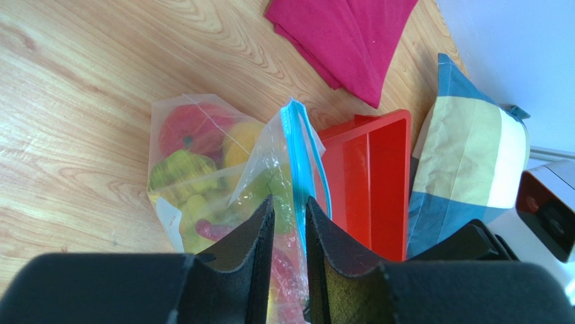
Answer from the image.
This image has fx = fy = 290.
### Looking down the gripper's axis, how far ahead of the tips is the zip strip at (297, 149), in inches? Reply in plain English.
Counting only the direction the gripper points, the zip strip at (297, 149) is ahead of the jaw tips by 0.9 inches.

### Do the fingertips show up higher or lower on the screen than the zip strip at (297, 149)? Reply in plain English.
In the image, the fingertips appear lower than the zip strip at (297, 149).

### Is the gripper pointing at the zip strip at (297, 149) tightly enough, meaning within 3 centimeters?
Yes.

